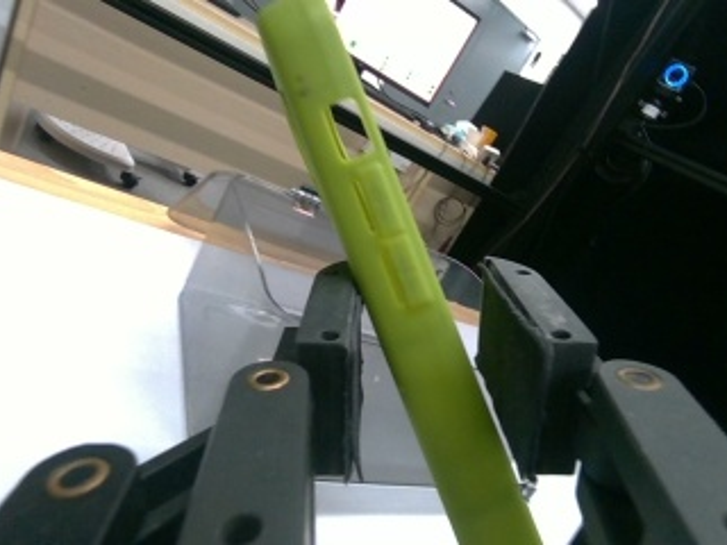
| camera range to the spot at pixel [244, 269] | 24.4 centimetres. |
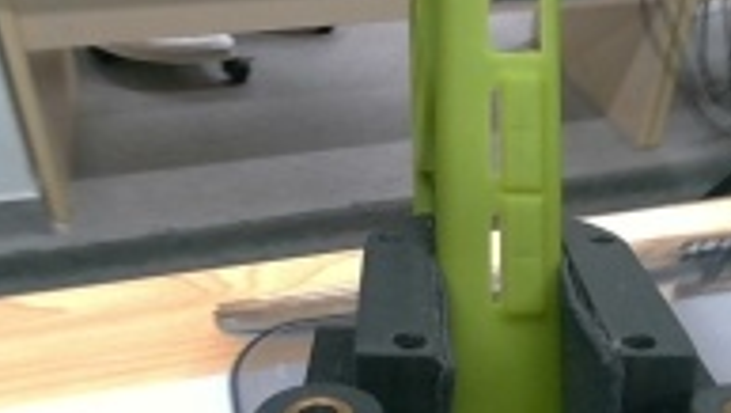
| camera range to the spot at pixel [463, 323] | 9.3 centimetres. |
